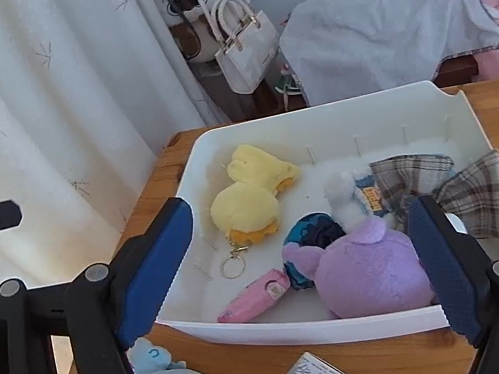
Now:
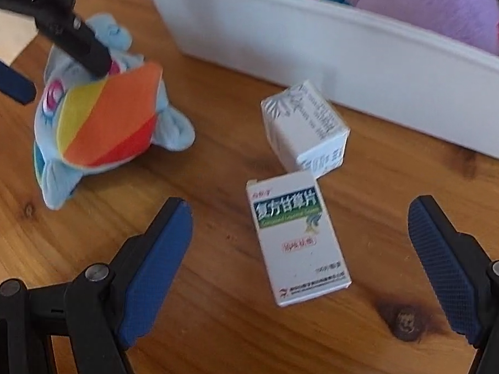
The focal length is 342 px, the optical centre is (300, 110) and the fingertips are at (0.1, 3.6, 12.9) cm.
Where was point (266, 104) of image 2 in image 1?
out of view
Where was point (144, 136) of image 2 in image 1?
out of view
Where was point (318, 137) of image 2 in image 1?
out of view
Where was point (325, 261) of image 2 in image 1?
out of view
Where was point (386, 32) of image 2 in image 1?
[341, 325]
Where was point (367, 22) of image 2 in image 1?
[323, 328]
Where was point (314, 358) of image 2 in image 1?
out of view
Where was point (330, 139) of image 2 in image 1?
out of view
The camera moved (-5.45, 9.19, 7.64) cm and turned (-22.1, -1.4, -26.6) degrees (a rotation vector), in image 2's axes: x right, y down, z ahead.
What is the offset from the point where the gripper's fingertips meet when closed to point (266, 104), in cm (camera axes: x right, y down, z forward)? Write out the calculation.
Same point in image 1: out of view, so can't triangulate
Estimated depth ~ 17.3 cm
Right of the camera = (x - centre x) * depth / focal length = (266 - 300) * 17.3 / 342 = -1.7 cm
Down from the camera = (y - centre y) * depth / focal length = (104 - 110) * 17.3 / 342 = -0.3 cm
Offset = (right, down, depth) - fingertips = (-1.7, -0.3, 17.3) - (0.1, 3.6, 12.9) = (-1.8, -3.9, 4.4) cm
Would closing now pinch that exact spot? no
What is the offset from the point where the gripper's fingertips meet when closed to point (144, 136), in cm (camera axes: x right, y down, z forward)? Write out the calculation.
Same point in image 1: out of view, so can't triangulate
Estimated depth ~ 15.7 cm
Right of the camera ~ -7.8 cm
Down from the camera ~ 1.3 cm
Offset = (right, down, depth) - fingertips = (-7.8, 1.3, 15.7) - (0.1, 3.6, 12.9) = (-7.9, -2.3, 2.8) cm
Would closing now pinch that exact spot? no
